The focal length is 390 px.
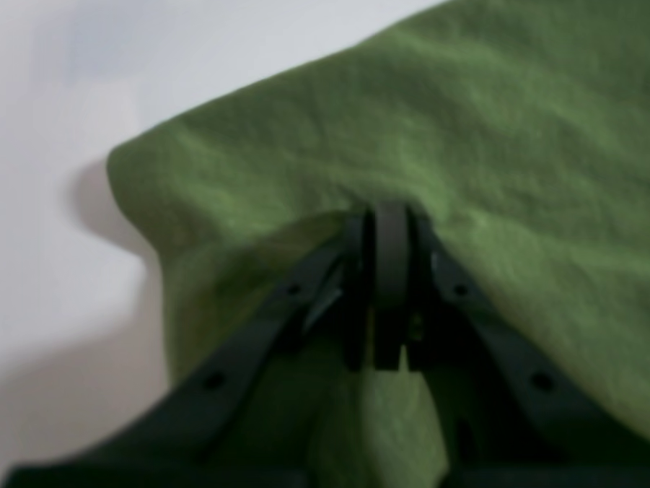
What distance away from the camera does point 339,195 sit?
12.1 cm

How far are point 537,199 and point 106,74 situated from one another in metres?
0.141

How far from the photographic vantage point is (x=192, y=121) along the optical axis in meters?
0.127

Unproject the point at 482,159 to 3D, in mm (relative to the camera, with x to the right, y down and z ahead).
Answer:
(51, -27, 121)

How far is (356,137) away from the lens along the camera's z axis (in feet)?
0.404

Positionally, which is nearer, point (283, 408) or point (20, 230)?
point (283, 408)

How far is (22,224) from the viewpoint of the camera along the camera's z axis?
0.413 feet

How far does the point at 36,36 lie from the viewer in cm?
14.0

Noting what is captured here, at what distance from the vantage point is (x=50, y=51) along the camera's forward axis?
0.138 meters

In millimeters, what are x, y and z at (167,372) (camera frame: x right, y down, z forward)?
(-42, 35, 113)

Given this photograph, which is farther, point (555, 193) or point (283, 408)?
point (555, 193)

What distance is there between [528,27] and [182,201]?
129 mm

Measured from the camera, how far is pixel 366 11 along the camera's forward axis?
127 millimetres

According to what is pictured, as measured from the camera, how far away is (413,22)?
0.131 meters

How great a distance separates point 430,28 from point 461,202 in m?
0.062

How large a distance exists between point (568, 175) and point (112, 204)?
0.140 m

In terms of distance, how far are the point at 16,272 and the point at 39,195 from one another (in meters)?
0.023

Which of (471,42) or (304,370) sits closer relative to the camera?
(304,370)

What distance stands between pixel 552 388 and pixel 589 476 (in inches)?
0.83

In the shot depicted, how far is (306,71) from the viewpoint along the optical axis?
0.128 m

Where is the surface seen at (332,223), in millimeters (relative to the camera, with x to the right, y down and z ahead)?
(3, -6, 119)
